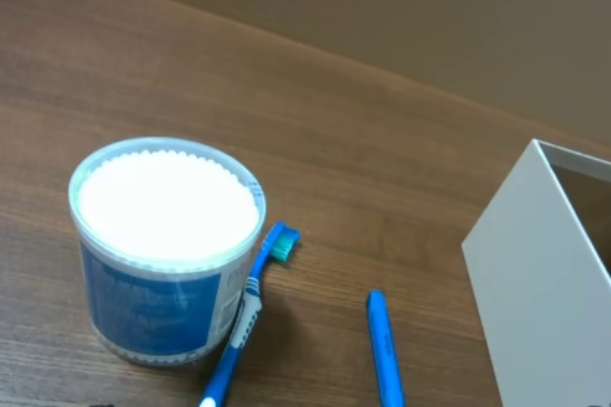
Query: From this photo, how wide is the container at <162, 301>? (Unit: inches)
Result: Around 2.8 inches
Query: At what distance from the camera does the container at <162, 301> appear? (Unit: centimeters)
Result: Around 19.5 centimeters
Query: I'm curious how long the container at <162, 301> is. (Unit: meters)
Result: Around 0.107 meters
